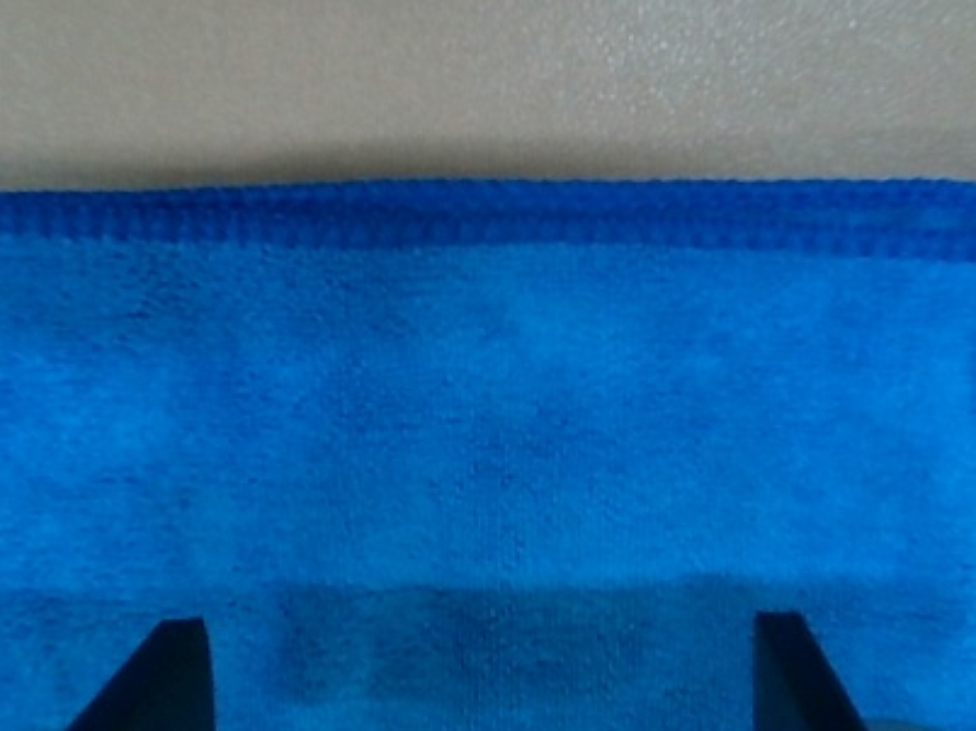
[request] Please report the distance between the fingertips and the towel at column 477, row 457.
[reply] around 1.3 in
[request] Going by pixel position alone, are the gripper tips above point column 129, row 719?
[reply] yes
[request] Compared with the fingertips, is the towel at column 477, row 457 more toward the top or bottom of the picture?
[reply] top
